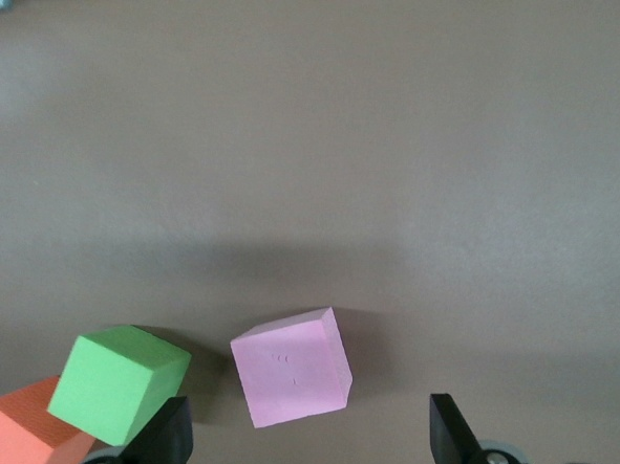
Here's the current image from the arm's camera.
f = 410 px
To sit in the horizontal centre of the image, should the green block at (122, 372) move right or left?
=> right
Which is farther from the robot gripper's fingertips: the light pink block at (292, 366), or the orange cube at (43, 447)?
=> the orange cube
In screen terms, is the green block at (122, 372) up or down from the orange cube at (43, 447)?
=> up
